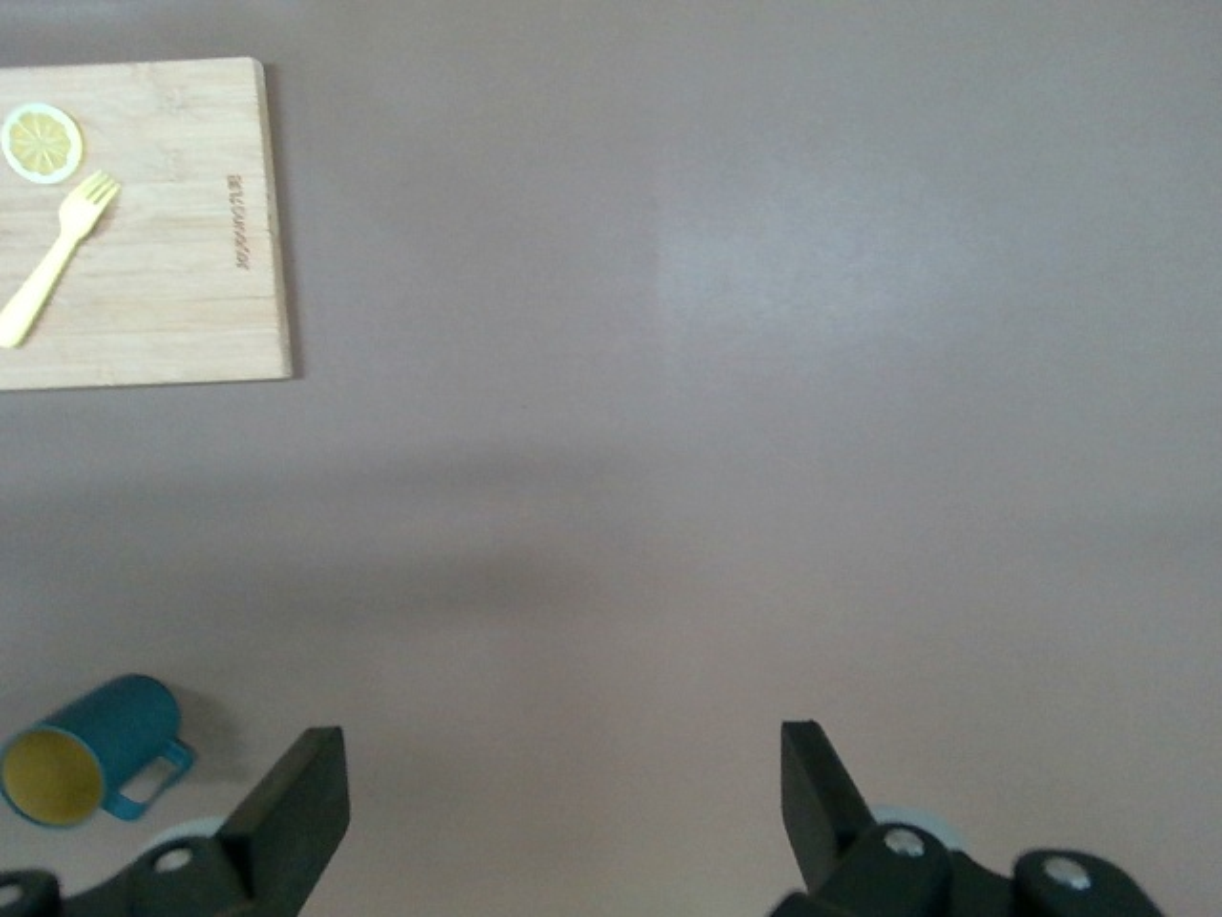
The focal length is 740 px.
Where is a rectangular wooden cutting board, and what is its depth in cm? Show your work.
Position in the image: (172, 295)
Opposite edges: (132, 63), (146, 383)
Size in the image = √((146 − 132)² + (383 − 63)²) = 320 px
Actual size ≈ 23.4 cm
Depth = focal length × actual size / size in the image = 740 × 23.4 / 320 = 54.1 cm
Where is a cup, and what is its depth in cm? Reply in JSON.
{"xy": [65, 768], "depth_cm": 56.8}
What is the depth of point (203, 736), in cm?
63.5
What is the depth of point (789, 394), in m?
0.577
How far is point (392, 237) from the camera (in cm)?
56.8
